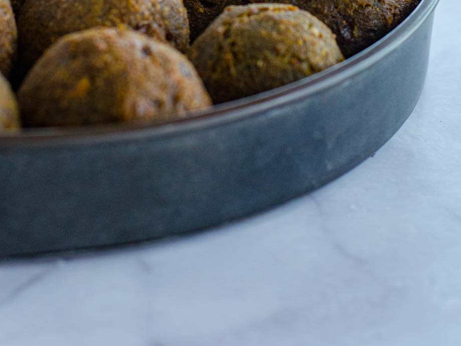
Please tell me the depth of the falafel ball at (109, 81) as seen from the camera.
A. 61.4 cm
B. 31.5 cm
B.
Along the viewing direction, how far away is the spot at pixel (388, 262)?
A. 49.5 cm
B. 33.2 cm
B.
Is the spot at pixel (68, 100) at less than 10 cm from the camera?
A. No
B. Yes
A.
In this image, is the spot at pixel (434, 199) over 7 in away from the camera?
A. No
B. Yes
B.
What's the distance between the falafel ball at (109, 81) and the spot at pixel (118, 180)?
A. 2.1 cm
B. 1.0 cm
A.
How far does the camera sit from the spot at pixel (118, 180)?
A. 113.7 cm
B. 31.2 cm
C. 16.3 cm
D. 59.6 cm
B.
